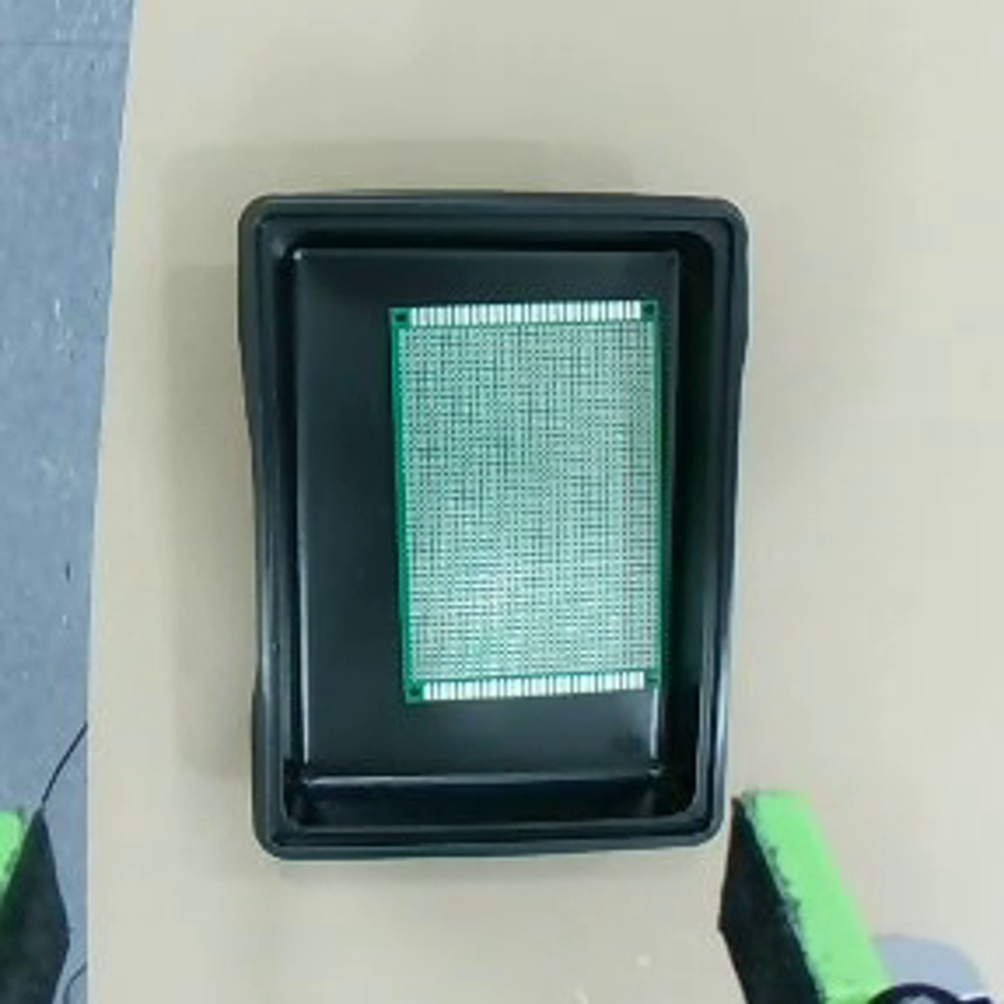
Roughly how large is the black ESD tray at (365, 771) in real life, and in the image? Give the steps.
True span: about 18.8 cm
Edges: (491, 194), (491, 851)
Span in pixels = 851 - 194 = 657 px
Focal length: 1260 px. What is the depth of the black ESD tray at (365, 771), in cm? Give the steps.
Distance from the camera = focal length * true span / span in pixels = 1260 * 18.8 / 657 = 36.1 cm
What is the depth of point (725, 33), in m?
0.36
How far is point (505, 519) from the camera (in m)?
0.37
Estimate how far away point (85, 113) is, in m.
1.19
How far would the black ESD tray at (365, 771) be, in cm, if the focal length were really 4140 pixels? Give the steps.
Distance from the camera = focal length * true span / span in pixels = 4140 * 18.8 / 657 = 118.5 cm
